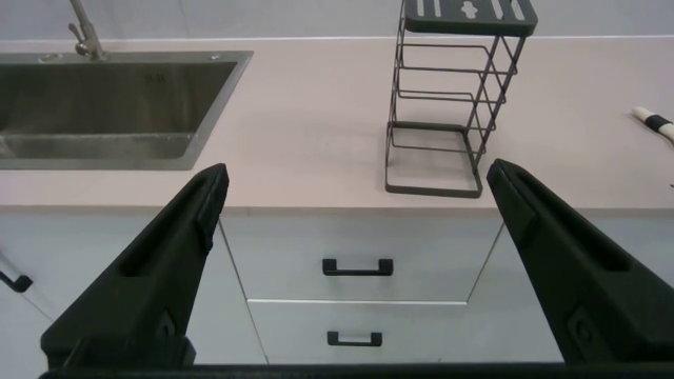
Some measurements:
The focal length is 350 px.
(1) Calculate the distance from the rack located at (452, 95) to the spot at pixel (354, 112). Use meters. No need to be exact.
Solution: Roughly 0.19 meters in a straight line.
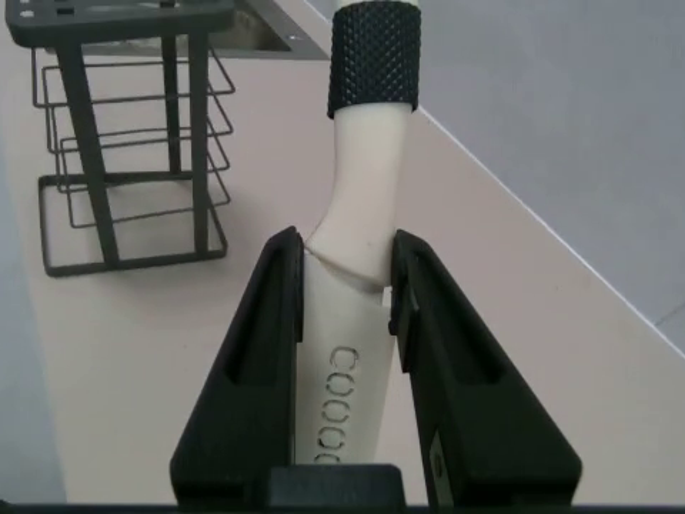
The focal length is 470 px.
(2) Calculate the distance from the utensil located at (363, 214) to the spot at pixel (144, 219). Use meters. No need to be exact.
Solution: Roughly 0.33 meters in a straight line.
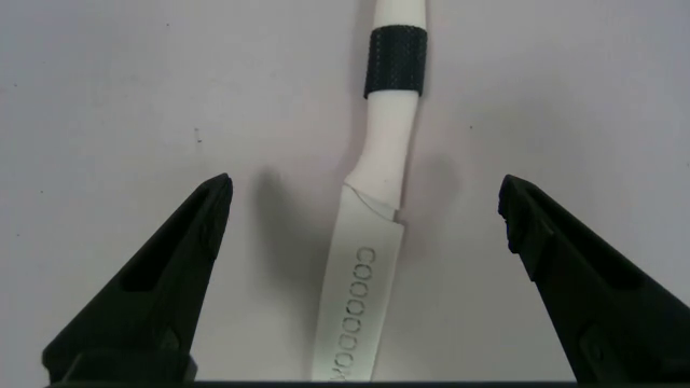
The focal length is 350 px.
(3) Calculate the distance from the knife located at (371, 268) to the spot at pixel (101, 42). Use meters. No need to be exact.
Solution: Roughly 0.14 meters in a straight line.
